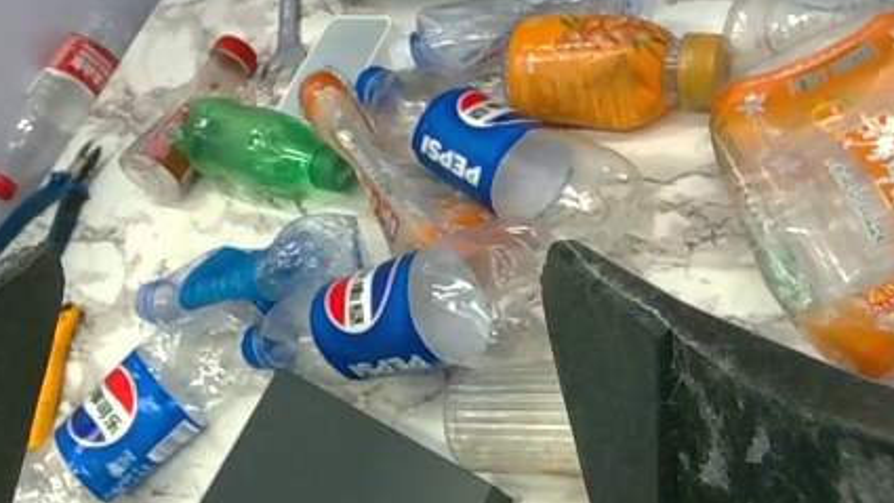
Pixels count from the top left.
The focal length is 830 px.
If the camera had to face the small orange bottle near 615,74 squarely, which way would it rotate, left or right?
right
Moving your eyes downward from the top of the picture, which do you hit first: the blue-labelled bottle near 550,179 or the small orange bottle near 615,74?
the small orange bottle
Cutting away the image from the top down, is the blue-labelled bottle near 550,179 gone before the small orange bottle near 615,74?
no
